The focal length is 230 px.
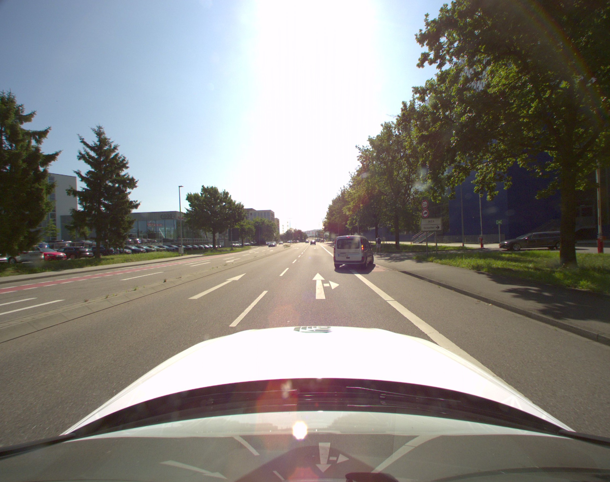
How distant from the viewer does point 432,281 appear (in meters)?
8.01

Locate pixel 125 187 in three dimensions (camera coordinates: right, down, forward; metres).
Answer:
(-19.25, -5.34, 23.87)

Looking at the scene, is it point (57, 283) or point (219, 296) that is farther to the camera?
point (57, 283)

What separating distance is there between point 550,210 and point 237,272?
3798 centimetres

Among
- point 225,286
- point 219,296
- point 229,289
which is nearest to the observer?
point 219,296

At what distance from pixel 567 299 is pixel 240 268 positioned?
41.0 feet

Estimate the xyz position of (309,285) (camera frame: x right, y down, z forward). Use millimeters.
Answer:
(18, 1554, 7843)

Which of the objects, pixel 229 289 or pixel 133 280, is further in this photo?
pixel 133 280

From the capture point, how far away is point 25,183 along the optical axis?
15.0 metres

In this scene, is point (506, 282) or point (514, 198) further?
point (514, 198)

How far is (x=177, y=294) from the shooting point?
670 cm

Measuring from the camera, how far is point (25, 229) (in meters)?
15.4

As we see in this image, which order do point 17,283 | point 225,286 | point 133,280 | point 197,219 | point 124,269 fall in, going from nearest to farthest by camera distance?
point 225,286, point 133,280, point 17,283, point 124,269, point 197,219

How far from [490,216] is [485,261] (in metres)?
27.4

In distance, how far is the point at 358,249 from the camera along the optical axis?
11745 millimetres

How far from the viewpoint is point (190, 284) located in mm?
8207

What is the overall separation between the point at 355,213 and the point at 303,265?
19213mm

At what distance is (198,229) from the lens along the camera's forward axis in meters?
49.3

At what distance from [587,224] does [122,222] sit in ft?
165

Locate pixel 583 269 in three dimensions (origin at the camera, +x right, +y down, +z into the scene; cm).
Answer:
(1050, 111, 875)

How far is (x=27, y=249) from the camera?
16116 millimetres

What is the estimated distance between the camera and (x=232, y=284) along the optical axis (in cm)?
813

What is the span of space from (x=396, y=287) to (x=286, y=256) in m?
17.1
